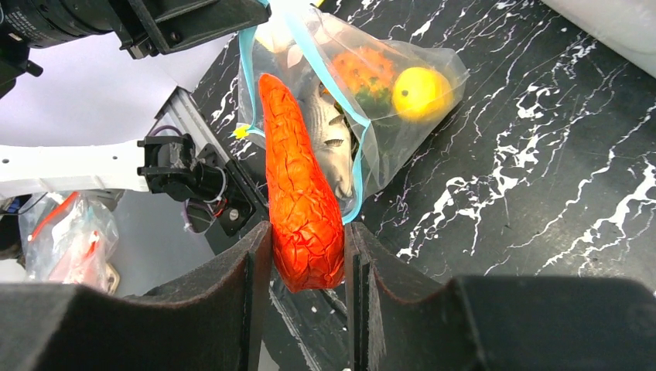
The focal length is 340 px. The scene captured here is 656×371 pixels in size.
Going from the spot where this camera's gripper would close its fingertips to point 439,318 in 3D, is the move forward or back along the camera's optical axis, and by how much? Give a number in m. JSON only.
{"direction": "back", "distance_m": 0.106}

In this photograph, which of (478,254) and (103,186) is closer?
(478,254)

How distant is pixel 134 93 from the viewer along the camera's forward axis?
0.708m

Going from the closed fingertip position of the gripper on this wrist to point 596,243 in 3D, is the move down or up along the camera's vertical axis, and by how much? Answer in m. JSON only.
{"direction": "down", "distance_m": 0.035}

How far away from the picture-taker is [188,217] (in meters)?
0.634

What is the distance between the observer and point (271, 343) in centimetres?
46.7

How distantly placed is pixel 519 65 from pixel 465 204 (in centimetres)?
17.5

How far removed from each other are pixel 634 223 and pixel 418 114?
22.1 cm

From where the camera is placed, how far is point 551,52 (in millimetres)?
373

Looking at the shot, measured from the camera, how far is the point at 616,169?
31.8cm

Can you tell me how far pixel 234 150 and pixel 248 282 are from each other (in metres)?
0.548

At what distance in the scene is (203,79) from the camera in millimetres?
722

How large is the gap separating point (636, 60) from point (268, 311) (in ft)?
1.675

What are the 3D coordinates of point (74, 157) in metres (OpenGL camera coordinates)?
(-0.344, 0.043, -0.449)

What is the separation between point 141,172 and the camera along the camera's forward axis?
1.523 ft

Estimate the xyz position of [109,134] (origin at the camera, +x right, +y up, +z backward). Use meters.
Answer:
(-0.487, 0.120, -0.739)

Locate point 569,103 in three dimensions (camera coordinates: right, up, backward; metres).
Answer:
(0.255, 0.090, -0.351)

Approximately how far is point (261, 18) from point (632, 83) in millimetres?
359

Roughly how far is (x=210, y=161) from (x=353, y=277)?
22.76 inches

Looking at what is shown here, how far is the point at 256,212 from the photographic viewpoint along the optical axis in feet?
1.796

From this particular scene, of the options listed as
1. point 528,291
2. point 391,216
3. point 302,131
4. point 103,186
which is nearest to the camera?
point 528,291

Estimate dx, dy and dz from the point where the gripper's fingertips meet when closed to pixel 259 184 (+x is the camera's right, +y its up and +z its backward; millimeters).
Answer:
(-106, 25, -409)

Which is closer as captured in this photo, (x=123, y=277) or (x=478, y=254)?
(x=478, y=254)

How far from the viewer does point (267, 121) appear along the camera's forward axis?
18.9 centimetres

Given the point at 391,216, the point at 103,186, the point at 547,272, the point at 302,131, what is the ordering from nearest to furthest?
1. the point at 302,131
2. the point at 547,272
3. the point at 391,216
4. the point at 103,186

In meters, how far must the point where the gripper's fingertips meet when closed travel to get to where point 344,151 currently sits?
0.156

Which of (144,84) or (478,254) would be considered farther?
(144,84)
